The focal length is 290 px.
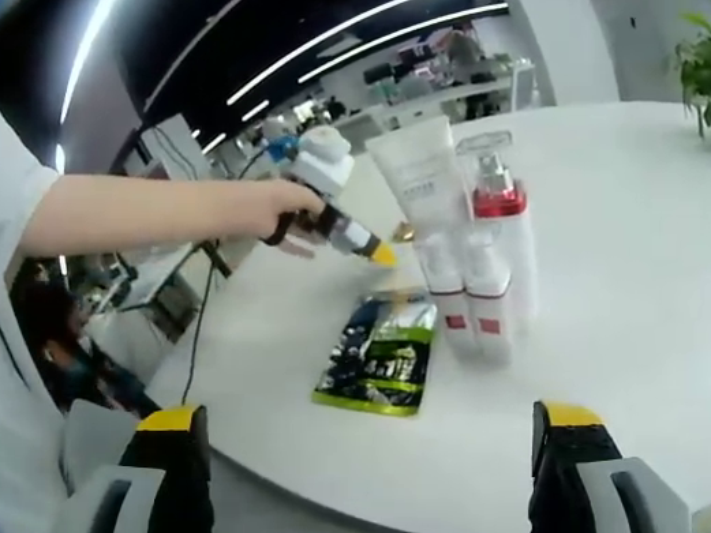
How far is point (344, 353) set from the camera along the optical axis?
0.990 feet

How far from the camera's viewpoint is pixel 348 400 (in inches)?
9.87

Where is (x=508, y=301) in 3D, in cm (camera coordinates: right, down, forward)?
(10.1, 2.3, 17.3)

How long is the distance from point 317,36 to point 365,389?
5.03m

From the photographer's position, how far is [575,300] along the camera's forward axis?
0.21 meters

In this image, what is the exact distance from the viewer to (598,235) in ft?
0.82

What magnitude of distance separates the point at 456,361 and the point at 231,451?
26.1 cm

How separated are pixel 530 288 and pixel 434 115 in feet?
7.82

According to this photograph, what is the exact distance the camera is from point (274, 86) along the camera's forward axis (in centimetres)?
407.3

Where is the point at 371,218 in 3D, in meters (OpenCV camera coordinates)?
(0.032, -0.095, 0.569)

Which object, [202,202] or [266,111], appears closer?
[202,202]

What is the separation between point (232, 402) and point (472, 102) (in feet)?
12.42

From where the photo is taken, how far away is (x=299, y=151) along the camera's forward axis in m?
0.31

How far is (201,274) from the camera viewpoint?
2062mm

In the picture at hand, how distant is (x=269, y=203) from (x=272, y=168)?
3.02 m

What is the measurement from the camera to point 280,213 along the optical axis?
1.028 feet

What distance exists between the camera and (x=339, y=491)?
0.586ft

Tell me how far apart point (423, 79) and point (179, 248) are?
420.9cm

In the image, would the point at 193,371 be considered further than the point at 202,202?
Yes

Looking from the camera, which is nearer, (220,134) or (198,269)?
(198,269)

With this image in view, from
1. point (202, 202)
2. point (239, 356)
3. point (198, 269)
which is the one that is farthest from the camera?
point (198, 269)

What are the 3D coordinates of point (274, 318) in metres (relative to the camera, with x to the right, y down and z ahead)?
(-0.126, 0.080, 0.436)

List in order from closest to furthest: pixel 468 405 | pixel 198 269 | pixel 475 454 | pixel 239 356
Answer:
pixel 475 454, pixel 468 405, pixel 239 356, pixel 198 269
